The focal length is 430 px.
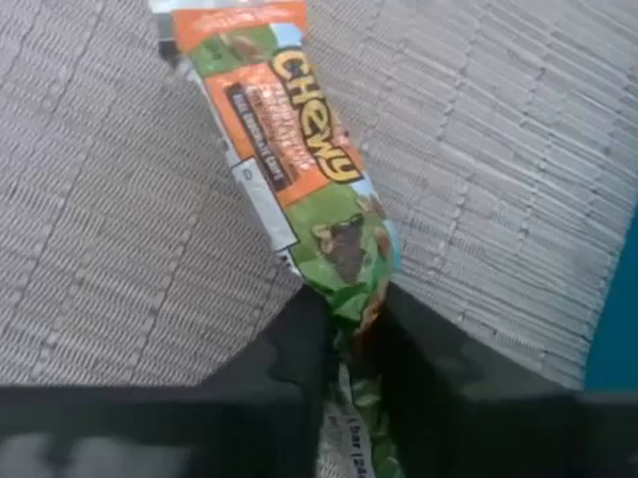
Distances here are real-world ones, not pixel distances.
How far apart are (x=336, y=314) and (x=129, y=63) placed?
0.079 m

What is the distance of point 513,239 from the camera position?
12.9 cm

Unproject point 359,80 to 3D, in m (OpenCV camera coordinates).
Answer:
(0.011, -0.044, 0.119)

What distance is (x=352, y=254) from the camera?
3.66 inches

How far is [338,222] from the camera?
94mm

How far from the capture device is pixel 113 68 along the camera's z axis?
104 millimetres

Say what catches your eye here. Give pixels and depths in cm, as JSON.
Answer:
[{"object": "orange-and-green granola bar", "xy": [279, 120], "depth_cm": 9.4}]

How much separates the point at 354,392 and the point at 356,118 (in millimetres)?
70

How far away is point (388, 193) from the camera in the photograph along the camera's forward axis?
120mm

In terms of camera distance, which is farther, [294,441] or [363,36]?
[363,36]

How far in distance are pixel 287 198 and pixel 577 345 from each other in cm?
10.3

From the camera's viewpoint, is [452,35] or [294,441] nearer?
[294,441]

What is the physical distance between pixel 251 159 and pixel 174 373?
0.056 metres

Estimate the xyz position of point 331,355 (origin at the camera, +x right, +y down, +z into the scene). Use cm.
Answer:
(0.3, 2.5, 9.3)

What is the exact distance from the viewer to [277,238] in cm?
9.2

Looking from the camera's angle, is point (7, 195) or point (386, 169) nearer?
point (7, 195)

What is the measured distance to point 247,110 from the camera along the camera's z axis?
9.3 centimetres

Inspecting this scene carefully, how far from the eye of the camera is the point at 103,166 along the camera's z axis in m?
0.103
